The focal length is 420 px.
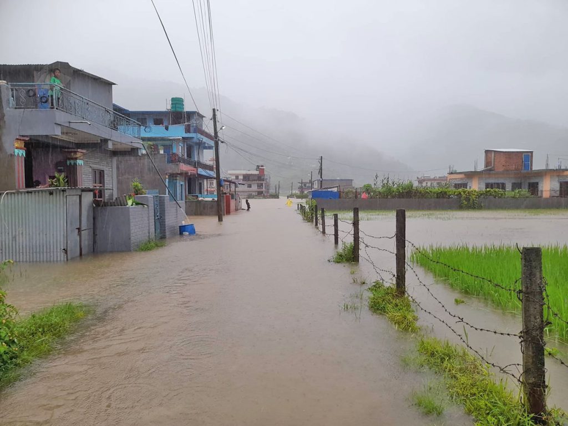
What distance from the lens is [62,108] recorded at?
1427cm

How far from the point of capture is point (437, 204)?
3912 cm

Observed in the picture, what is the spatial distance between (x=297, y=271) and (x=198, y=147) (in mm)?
42284

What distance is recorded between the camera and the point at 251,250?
14.2 m

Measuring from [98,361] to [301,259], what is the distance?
7.74 metres

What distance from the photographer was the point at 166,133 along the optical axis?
149 ft

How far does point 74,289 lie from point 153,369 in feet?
15.4

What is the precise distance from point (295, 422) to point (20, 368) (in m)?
3.15

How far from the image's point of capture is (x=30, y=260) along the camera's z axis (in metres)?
11.3

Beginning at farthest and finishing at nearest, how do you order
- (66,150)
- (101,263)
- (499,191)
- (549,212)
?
(499,191) → (549,212) → (66,150) → (101,263)

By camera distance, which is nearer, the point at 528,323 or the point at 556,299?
the point at 528,323

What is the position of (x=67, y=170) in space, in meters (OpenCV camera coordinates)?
(-8.80, -1.75, 17.12)

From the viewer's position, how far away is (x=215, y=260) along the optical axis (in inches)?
473

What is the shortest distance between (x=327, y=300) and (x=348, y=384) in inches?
127

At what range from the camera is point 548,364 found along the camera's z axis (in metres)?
4.45

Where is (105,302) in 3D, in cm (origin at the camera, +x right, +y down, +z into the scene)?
(-313, 157, 736)

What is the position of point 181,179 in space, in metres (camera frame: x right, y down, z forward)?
(-10.01, -3.26, 40.91)

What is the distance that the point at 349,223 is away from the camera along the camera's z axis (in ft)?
69.7

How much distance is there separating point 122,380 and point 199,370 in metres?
0.77

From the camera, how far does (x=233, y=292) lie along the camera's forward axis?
809cm

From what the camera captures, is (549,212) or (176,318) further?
(549,212)

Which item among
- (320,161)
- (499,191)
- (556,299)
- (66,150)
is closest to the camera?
(556,299)

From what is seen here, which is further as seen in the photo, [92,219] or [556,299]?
[92,219]
